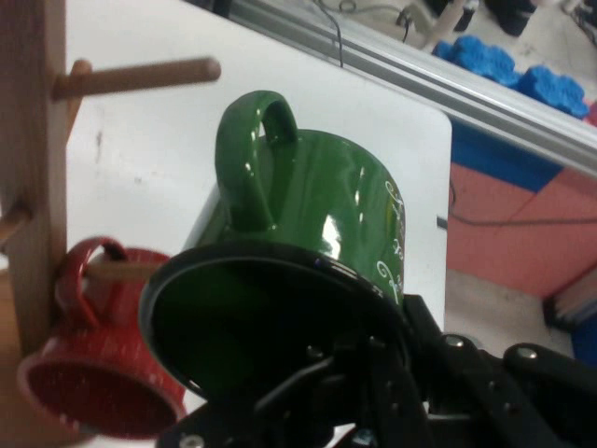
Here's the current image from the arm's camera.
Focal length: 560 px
Prompt: How far away does the spot at pixel (466, 273) sit from the point where this was shot? [meters]
Response: About 1.441 meters

Prompt: Does the photo show a red mug? Return a boolean.
Response: True

Prompt: Find the post. Give the pixel, then the depth in meters. It may not be in the frame, in which case answer "null".
Response: (33, 167), 0.232 meters

Prompt: Which is farther from the spot the photo was taken from, the bare peg at (140, 76) or the spot at pixel (158, 409)? It may not be in the frame, in which case answer "null".
Response: The spot at pixel (158, 409)

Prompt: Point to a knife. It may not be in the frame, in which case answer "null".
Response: null

Prompt: Which one is more in the foreground, the spot at pixel (179, 375) or the green mug at (307, 233)? It may not be in the frame, in which case answer "null".
Response: The green mug at (307, 233)

